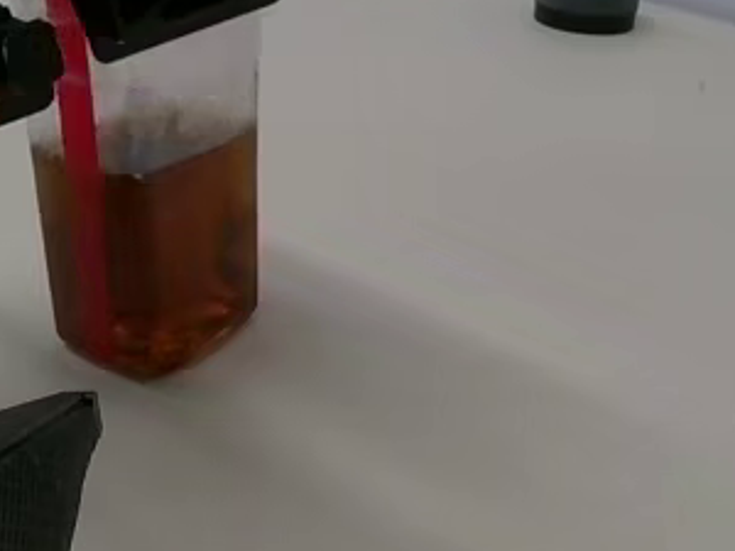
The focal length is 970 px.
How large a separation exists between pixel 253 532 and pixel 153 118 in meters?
0.103

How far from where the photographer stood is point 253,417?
0.259 m

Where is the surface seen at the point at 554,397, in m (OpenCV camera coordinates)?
(0.052, 0.035, 0.271)

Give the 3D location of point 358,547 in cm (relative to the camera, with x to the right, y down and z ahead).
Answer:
(-0.2, 6.2, 21.7)

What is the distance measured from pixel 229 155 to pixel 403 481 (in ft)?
0.322

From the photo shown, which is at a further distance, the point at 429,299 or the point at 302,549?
the point at 429,299

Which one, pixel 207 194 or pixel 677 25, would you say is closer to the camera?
pixel 207 194

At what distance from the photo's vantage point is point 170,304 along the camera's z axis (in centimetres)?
26.4

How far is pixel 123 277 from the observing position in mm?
255

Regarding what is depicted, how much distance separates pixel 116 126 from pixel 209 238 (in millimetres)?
47

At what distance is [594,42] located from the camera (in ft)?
1.870

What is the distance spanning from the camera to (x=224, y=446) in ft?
0.813

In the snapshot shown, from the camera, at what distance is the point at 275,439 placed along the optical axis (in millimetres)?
251

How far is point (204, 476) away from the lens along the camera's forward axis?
0.238 meters

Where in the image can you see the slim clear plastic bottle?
(143, 111)

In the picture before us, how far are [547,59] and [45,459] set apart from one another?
491mm

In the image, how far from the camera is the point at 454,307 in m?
0.310

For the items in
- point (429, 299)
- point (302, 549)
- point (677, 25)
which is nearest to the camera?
point (302, 549)
